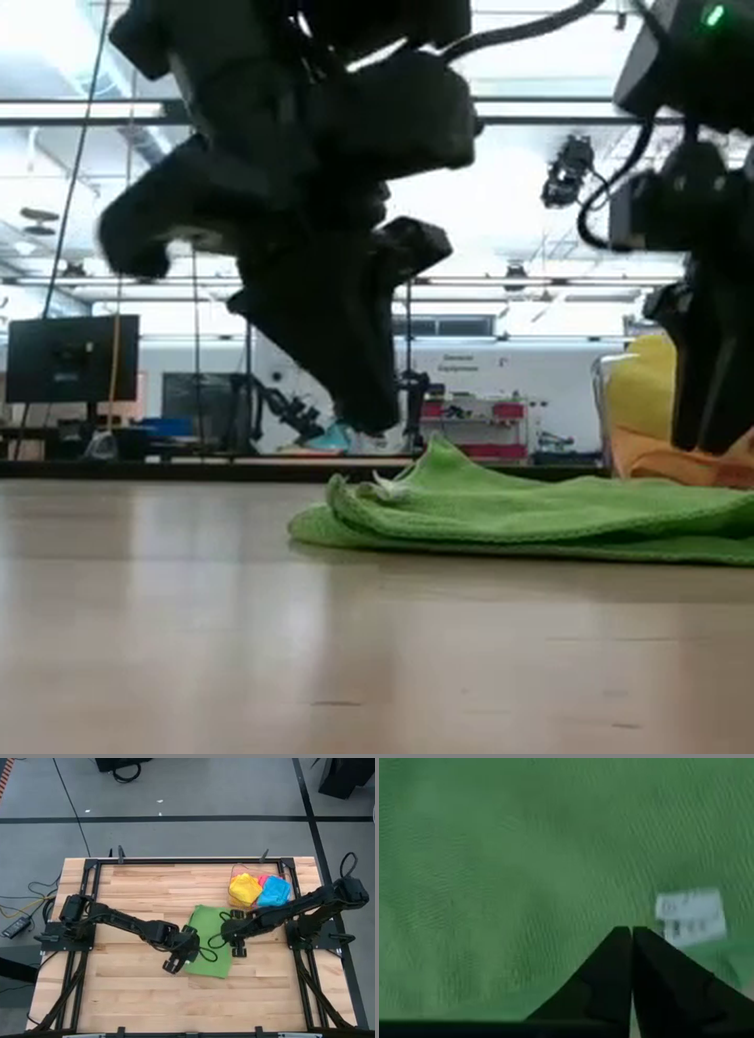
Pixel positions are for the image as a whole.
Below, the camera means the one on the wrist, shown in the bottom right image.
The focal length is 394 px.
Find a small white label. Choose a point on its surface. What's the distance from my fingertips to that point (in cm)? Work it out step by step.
Where the fingertips would meet: pixel (638, 949), depth ≈ 11.0 cm
Small white label: pixel (691, 916), depth ≈ 14.8 cm
Ahead = object depth - fingertip depth = 14.8 - 11.0 = 3.8 cm
Right of the fingertips ≈ 2.4 cm
Down from the fingertips ≈ -0.6 cm
Distance = sqrt(ahead^2 + right^2 + down^2) = sqrt(3.8^2 + 2.4^2 + (-0.6)^2) = 4.5 cm
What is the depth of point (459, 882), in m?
0.16
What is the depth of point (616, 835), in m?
0.15
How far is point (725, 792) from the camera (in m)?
0.15
